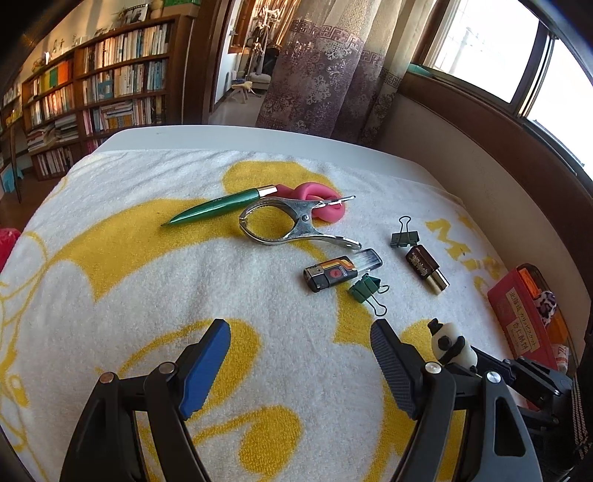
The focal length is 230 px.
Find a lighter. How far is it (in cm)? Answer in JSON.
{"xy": [334, 271], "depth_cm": 18.8}
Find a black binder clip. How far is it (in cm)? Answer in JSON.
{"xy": [400, 240], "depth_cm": 24.2}
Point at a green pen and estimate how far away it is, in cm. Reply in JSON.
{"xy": [229, 203], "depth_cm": 20.7}
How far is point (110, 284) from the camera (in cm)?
13.4
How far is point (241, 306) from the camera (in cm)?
15.7
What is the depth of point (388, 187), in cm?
34.7
